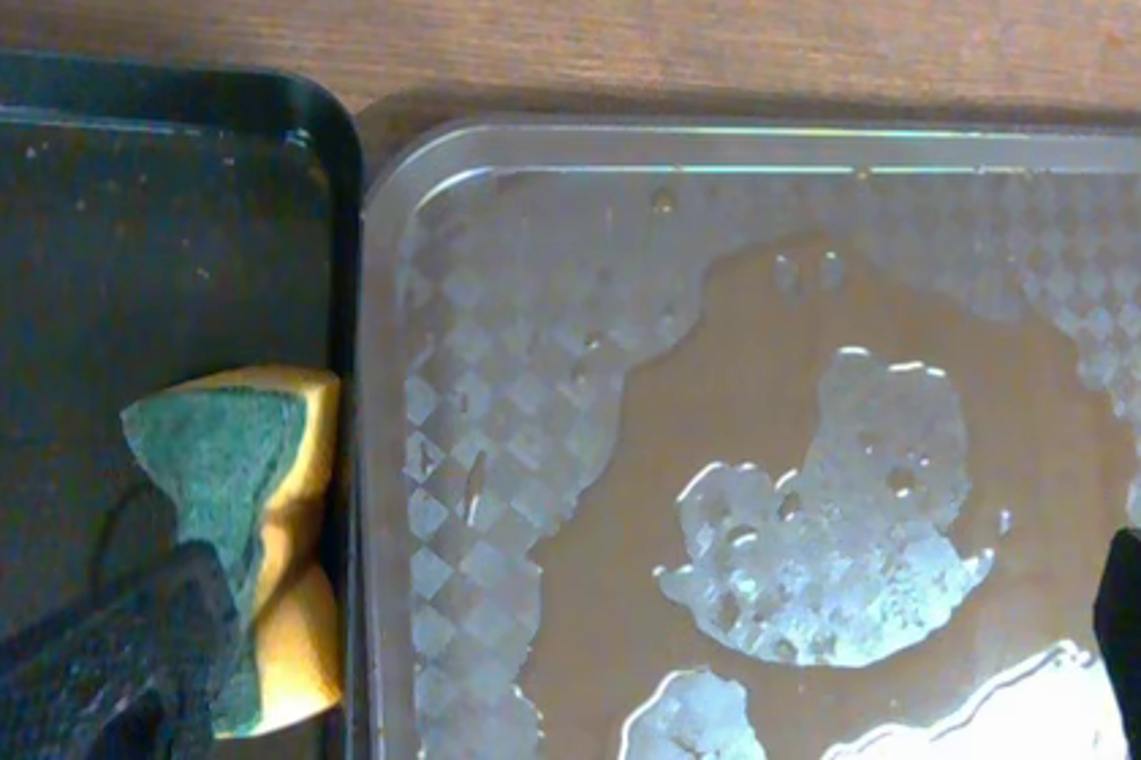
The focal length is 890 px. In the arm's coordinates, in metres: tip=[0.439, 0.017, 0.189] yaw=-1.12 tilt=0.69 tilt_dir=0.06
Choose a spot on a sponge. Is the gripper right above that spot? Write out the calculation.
Sponge: pixel (229, 435)
Going straight down, the gripper lands at: (481, 479)
Offset right in the image ~ -0.068 m
Offset up in the image ~ 0.013 m
Image right, in the arm's axes = (cos(yaw), sin(yaw)) = (cos(-1.12), sin(-1.12)) = (0.436, -0.900)
Image up, in the arm's axes = (-sin(yaw), cos(yaw)) = (0.900, 0.436)
Move = offset right * image right + offset up * image up = -0.068 * (0.436, -0.900) + 0.013 * (0.900, 0.436) = (-0.018, 0.067) m
New position = tip + move = (0.439, 0.017) + (-0.018, 0.067) = (0.421, 0.084) m
Length of the move = sqrt((-0.018)**2 + 0.067**2) = 0.069 m
Lined up (within 0.02 m)? 0.069 >= 0.02, so no
